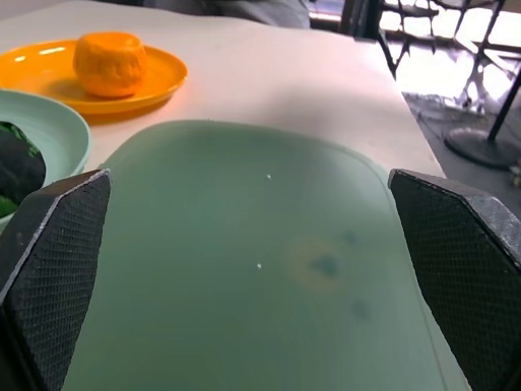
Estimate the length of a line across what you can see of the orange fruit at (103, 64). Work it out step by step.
Actual size ≈ 6.6 cm
Opposite edges: (73, 64), (145, 64)
Size in pixels = 145 - 73 = 72 px
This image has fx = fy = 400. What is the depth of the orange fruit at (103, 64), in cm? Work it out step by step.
Distance = focal length · actual size / size in pixels = 400 · 6.6 / 72 = 36.7 cm
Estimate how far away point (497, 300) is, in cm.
6.4
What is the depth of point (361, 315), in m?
0.190
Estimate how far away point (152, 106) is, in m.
0.383
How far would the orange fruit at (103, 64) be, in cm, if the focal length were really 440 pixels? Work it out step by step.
Distance = focal length · actual size / size in pixels = 440 · 6.6 / 72 = 40.3 cm
